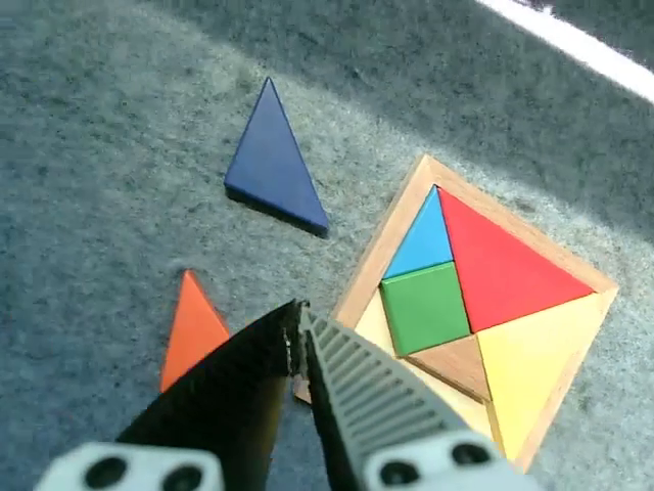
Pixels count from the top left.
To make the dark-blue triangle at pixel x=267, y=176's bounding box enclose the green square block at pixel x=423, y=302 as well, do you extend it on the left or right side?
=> right
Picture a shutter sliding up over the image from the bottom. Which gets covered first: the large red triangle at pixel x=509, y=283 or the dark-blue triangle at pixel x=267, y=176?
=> the large red triangle
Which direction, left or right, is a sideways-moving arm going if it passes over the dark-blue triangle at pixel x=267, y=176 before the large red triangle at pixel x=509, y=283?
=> right
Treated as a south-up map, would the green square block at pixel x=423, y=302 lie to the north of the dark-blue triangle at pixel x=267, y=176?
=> yes
